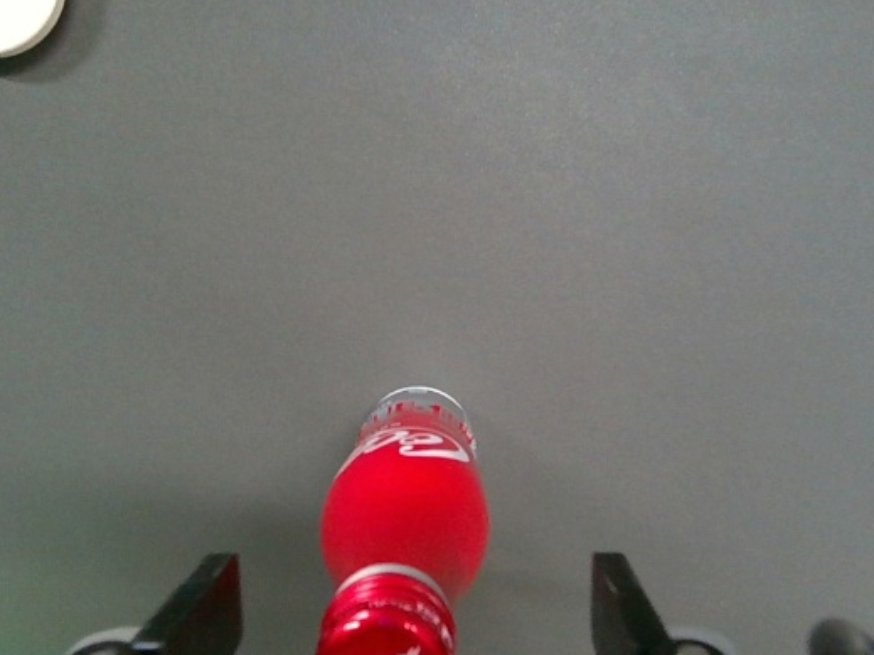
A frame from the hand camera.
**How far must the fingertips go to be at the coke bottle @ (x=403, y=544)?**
about 0.7 centimeters

